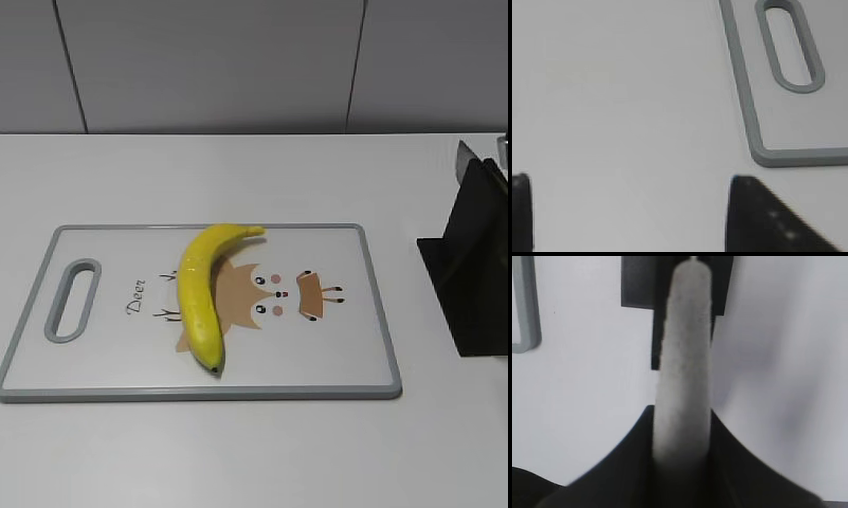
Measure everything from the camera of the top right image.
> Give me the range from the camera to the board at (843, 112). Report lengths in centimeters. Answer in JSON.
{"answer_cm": 41.4}
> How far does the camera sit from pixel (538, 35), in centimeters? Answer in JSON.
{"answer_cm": 45.3}
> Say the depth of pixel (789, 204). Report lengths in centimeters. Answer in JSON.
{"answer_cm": 37.7}
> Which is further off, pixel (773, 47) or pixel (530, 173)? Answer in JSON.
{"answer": "pixel (773, 47)"}
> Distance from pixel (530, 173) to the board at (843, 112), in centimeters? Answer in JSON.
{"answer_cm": 23.4}
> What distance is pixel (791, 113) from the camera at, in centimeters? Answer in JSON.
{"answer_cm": 41.1}
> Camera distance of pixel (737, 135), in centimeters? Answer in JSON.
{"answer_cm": 40.5}
